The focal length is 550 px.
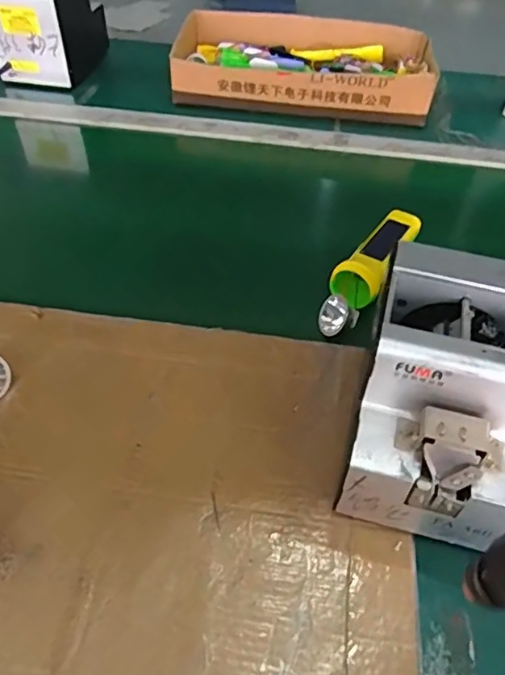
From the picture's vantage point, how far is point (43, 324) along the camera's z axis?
0.563m

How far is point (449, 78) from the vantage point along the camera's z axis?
0.988m

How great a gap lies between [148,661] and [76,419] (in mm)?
209

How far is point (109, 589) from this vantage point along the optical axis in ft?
1.309

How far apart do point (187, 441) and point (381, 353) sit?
0.198m

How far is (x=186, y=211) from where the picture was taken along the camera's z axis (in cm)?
123.9

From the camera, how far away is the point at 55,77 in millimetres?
901

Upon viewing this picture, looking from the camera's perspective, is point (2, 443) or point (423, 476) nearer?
point (423, 476)

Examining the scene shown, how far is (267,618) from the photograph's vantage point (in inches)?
15.22

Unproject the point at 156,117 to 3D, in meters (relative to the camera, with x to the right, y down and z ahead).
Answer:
(-0.147, -0.340, 0.859)

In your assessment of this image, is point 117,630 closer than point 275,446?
Yes

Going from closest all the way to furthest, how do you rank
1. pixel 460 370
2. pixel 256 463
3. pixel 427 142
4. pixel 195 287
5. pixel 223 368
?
pixel 460 370 < pixel 256 463 < pixel 223 368 < pixel 427 142 < pixel 195 287

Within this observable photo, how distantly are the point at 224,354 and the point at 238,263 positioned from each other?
30.21 inches

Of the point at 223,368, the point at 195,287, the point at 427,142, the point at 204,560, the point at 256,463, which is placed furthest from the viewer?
the point at 195,287

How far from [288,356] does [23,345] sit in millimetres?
260

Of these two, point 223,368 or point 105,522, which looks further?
point 223,368

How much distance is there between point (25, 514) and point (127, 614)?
0.117m

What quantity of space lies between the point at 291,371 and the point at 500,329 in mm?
192

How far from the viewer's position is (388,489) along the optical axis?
0.394 m

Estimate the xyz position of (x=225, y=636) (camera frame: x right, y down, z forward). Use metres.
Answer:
(-0.019, 0.207, 0.379)

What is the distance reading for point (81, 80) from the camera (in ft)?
2.999

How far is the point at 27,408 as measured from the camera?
1.642ft

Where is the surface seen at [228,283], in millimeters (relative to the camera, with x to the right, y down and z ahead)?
(-58, -131, 1347)
